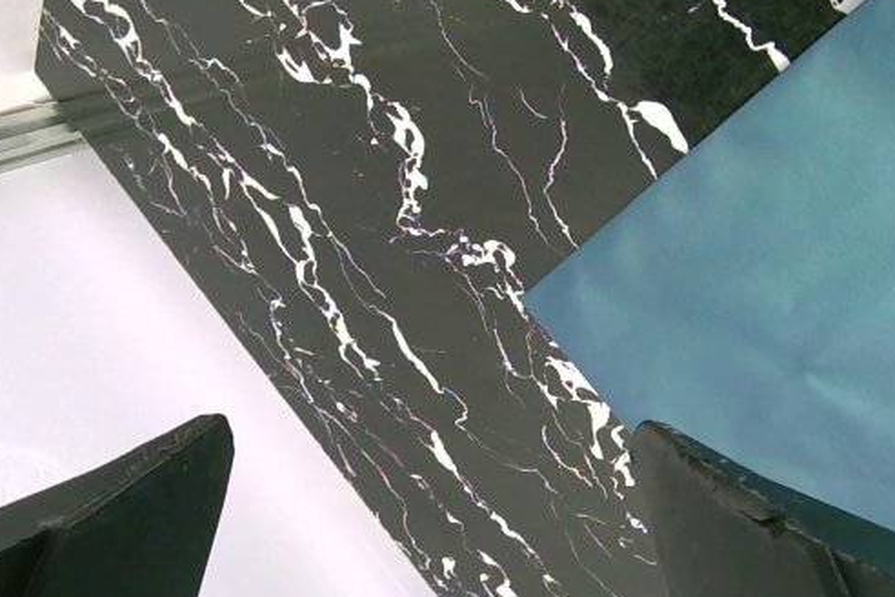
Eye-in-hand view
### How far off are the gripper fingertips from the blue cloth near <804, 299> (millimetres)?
176 millimetres

